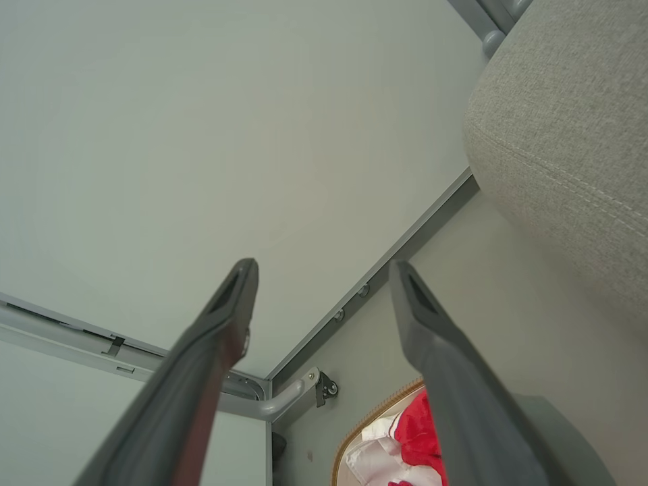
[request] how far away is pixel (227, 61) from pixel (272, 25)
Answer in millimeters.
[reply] 87 millimeters
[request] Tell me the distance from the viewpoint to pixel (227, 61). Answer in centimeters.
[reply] 50.9 centimeters
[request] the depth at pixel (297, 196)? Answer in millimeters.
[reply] 651 millimeters
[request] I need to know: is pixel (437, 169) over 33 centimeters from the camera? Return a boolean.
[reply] True
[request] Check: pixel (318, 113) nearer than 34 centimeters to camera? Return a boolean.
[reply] False
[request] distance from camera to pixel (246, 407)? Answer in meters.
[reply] 0.795 meters
